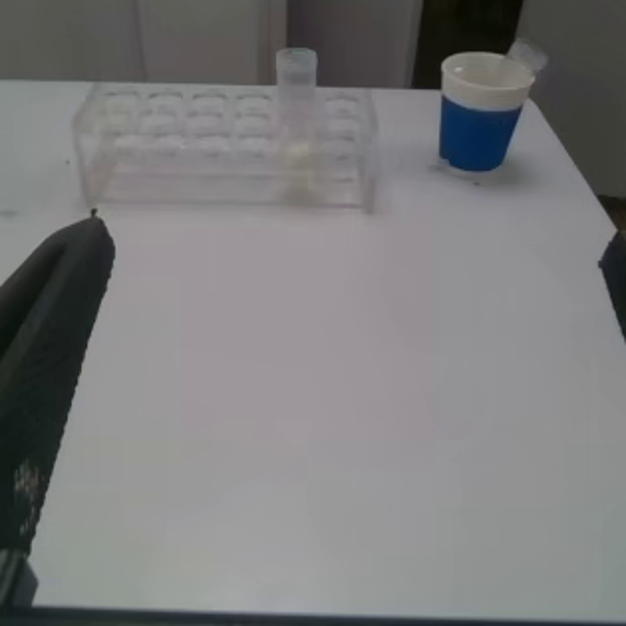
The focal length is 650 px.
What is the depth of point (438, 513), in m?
0.327
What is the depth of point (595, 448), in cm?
35.9
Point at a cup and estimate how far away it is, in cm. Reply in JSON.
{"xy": [487, 80], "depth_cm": 56.8}
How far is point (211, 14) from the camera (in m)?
1.203
